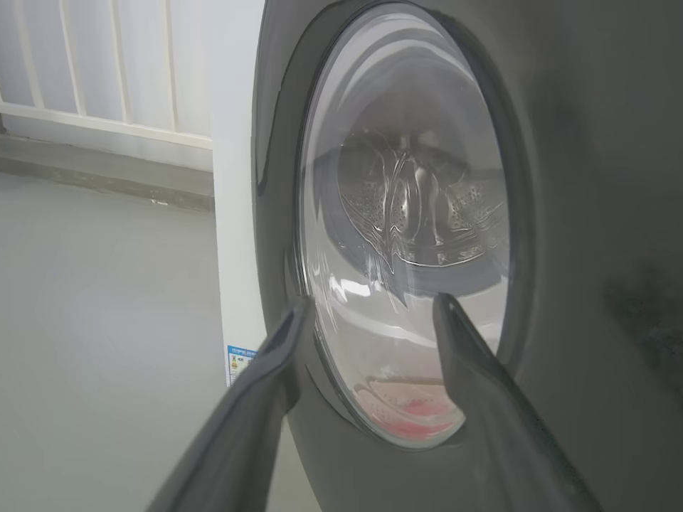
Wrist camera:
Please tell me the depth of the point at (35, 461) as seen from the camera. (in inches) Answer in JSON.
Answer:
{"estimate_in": 20.8}
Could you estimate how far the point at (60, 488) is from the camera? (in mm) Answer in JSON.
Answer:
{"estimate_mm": 502}
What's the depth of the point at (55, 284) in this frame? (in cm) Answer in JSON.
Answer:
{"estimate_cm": 86.8}
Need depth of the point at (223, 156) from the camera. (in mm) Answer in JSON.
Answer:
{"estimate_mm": 422}
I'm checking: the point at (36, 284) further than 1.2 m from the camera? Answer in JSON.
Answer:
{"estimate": false}
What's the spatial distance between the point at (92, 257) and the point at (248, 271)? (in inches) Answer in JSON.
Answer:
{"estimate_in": 28.3}
